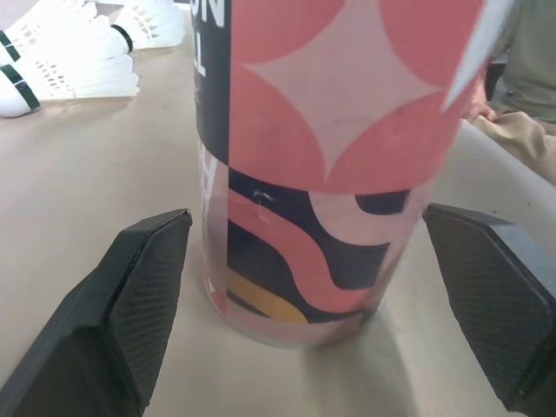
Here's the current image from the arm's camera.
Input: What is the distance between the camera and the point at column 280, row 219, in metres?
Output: 0.074 metres from the camera.
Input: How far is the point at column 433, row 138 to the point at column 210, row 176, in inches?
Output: That's roughly 1.8 inches.
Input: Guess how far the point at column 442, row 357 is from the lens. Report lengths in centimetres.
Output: The depth is 9.5 centimetres.
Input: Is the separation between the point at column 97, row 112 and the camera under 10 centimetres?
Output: No
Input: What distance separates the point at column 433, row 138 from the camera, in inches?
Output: The depth is 2.6 inches.
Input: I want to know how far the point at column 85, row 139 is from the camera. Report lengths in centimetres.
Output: 17.7 centimetres.
